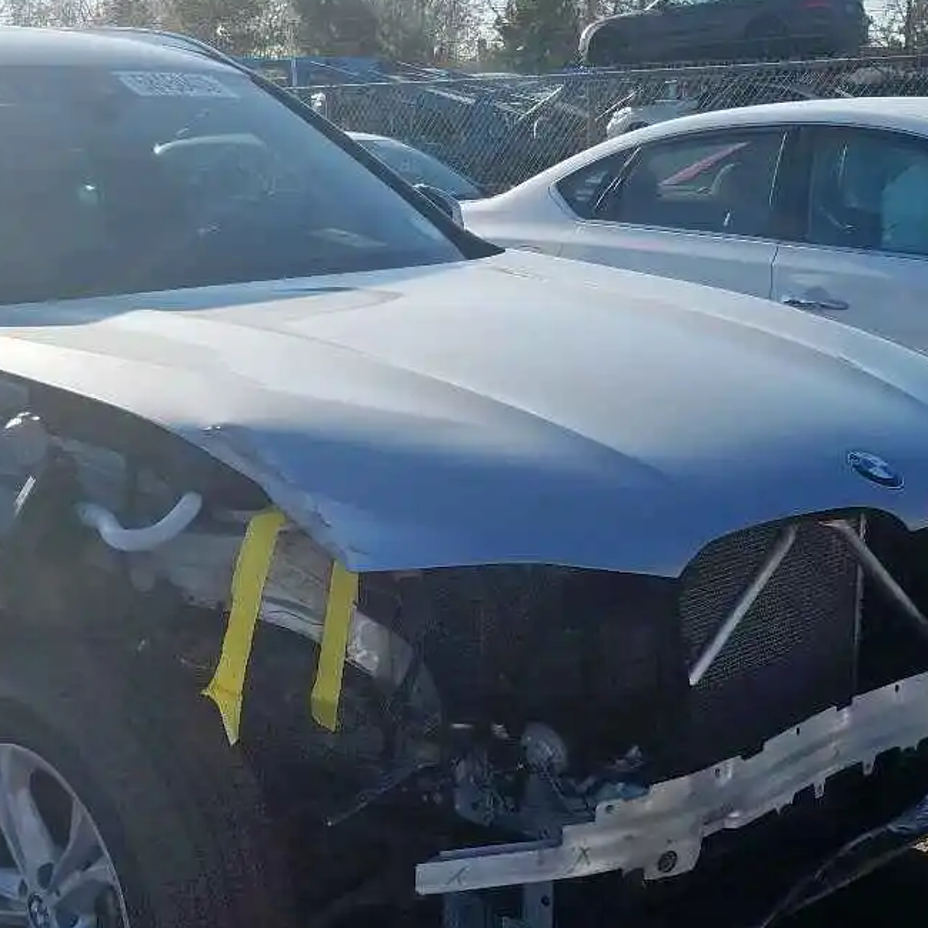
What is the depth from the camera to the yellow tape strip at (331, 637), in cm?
253.3
